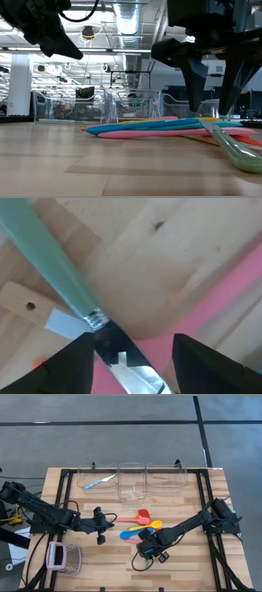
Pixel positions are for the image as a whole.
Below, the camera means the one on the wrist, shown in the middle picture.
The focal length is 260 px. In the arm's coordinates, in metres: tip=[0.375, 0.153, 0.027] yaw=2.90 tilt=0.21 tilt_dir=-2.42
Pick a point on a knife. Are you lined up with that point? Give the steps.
Knife: at (70, 301)
Spot straight below the gripper: (127, 329)
Offset right in the image ≈ -0.028 m
Offset up in the image ≈ 0.014 m
Image right, in the arm's axes = (cos(yaw), sin(yaw)) = (cos(2.90), sin(2.90)) = (-0.971, 0.239)
Image up, in the arm's axes = (-sin(yaw), cos(yaw)) = (-0.239, -0.971)
Move = offset right · image right + offset up · image up = -0.028 · (-0.971, 0.239) + 0.014 · (-0.239, -0.971) = (0.024, -0.020) m
Goal = tip + move = (0.375, 0.153) + (0.024, -0.020) = (0.399, 0.133) m
Length of the move = √(0.024² + (-0.020)²) = 0.031 m
Lined up (within 0.02 m)? 0.031 ≥ 0.02, so no
